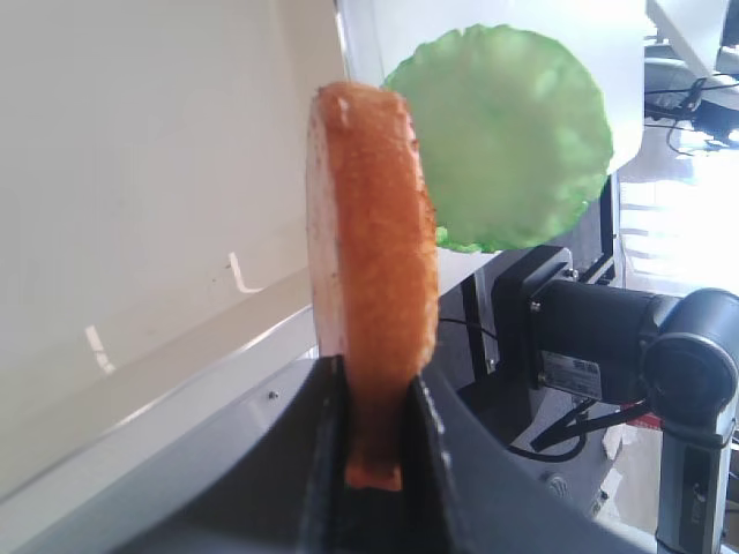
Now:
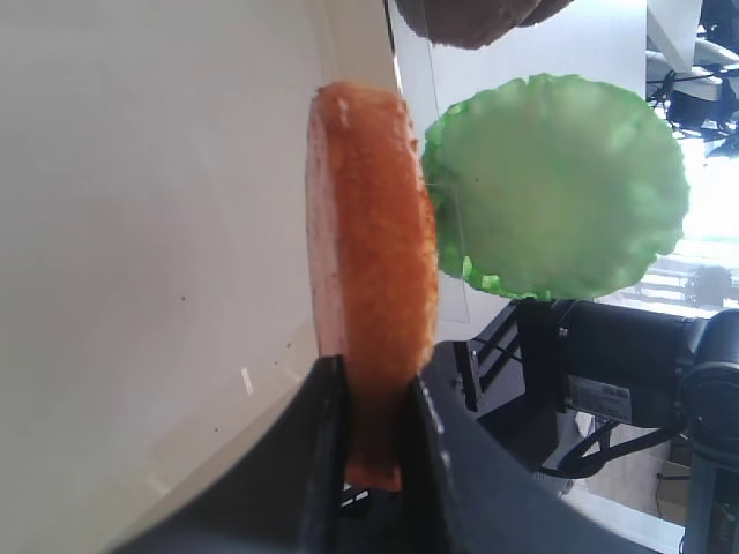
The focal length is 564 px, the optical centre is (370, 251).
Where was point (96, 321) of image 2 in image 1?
[35, 207]
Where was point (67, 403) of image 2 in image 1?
[6, 275]
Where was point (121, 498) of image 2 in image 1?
[55, 372]
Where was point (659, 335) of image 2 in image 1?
[628, 310]
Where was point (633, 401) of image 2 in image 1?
[602, 376]
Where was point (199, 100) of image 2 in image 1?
[140, 26]
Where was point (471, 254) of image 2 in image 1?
hidden
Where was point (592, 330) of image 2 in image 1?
[564, 305]
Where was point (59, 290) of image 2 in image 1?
[1, 174]
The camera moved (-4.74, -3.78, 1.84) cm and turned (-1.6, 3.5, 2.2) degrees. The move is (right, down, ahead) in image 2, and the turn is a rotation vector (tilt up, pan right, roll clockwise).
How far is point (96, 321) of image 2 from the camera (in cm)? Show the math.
In image 1: (35, 207)
Lens distortion: small
With the camera's turn undone = (35, 207) rotated by (1.6, -3.5, -2.2) degrees = (-16, 203)
Parallax in y = 203 − 321 = -118 px
Pixels from centre = 203 − 251 = -48 px
Depth = (focal length × move down − pixels from centre × move ahead) ÷ parallax = (564 × (-3.78) − (-48) × 1.84) ÷ (-118) = (-2131.92 − (-88.32)) ÷ (-118) = -2043.6 ÷ (-118) = 17.3 cm
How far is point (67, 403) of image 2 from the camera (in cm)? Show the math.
In image 1: (6, 275)
Lens distortion: small
With the camera's turn undone = (6, 275) rotated by (1.6, -3.5, -2.2) degrees = (-43, 275)
Parallax in y = 275 − 403 = -128 px
Pixels from centre = 275 − 251 = 24 px
Depth = (focal length × move down − pixels from centre × move ahead) ÷ parallax = (564 × (-3.78) − 24 × 1.84) ÷ (-128) = (-2131.92 − 44.16) ÷ (-128) = -2176.08 ÷ (-128) = 17.0 cm
